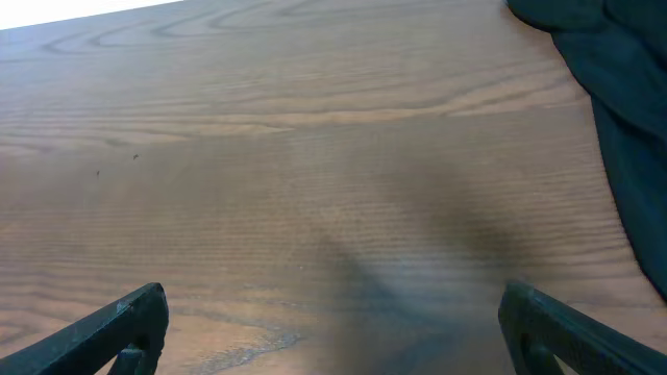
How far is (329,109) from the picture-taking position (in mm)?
325

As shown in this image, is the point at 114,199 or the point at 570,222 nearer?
the point at 570,222

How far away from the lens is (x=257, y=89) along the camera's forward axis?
1.204 ft

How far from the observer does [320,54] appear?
0.388 metres

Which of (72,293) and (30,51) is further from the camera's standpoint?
(30,51)

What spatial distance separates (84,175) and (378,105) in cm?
29.1

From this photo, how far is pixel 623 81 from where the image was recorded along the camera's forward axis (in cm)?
27.1

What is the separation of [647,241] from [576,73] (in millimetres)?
167

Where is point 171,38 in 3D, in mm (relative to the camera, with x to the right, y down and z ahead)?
(-228, -212, 480)

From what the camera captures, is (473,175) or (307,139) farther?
(307,139)

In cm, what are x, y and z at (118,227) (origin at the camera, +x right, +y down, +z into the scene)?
(-17.6, 3.4, 27.8)

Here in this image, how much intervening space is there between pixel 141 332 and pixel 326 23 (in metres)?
0.429

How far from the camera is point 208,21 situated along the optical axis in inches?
19.46

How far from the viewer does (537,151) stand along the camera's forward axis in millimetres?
255

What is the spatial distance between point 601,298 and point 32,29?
0.859 meters

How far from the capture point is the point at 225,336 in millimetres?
208

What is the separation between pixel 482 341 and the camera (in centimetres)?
18.3
